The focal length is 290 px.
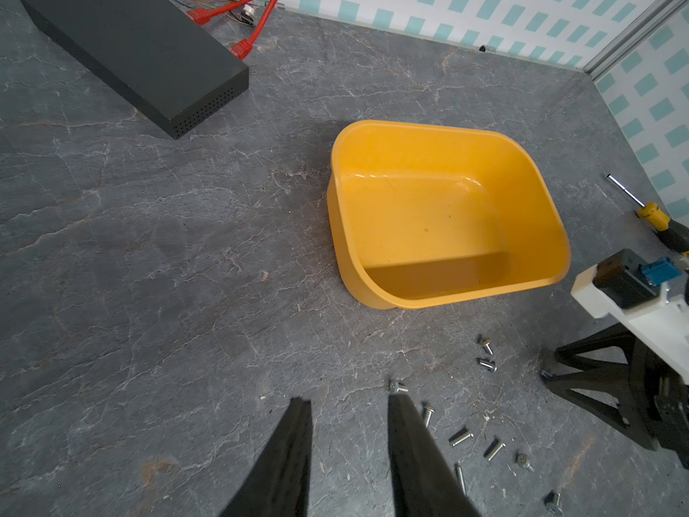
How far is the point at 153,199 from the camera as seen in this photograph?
24.2 cm

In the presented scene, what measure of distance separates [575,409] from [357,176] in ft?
1.075

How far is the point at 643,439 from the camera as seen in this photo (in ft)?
0.820

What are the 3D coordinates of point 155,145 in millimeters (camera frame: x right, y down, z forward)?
(-170, -96, 258)

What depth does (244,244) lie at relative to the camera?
255 mm

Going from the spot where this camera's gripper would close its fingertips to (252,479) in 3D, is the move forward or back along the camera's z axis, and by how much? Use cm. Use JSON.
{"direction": "back", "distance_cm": 3.3}

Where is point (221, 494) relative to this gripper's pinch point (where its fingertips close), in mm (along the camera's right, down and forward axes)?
(-83, 99, 99)

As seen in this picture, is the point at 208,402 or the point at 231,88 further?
the point at 231,88

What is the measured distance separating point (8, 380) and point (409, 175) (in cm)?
36.2

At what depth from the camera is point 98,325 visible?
0.670ft

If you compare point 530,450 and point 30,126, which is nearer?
point 30,126

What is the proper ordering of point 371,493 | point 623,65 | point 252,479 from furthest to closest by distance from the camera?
1. point 623,65
2. point 371,493
3. point 252,479

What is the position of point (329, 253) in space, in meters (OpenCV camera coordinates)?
(-0.014, -0.005, 0.276)

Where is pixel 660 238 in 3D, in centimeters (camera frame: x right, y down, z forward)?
(52.8, -3.3, 47.8)

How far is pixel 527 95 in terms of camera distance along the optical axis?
49.8cm

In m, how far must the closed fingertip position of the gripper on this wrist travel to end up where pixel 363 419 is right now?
0.162

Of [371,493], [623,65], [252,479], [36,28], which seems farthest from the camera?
[623,65]

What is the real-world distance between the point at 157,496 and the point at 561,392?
13.87 inches

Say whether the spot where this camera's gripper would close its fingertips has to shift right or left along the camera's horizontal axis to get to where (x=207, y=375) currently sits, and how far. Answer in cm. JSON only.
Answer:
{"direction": "left", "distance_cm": 10.1}

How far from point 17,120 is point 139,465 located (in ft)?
0.871

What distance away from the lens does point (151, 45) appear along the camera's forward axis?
26.0 cm

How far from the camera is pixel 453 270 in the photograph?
31.4cm

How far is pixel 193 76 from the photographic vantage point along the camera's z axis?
264 millimetres

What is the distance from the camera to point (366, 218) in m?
0.300

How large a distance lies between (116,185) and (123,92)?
86 millimetres

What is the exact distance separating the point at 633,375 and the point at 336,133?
1.133ft

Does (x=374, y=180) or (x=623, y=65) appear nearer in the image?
(x=374, y=180)
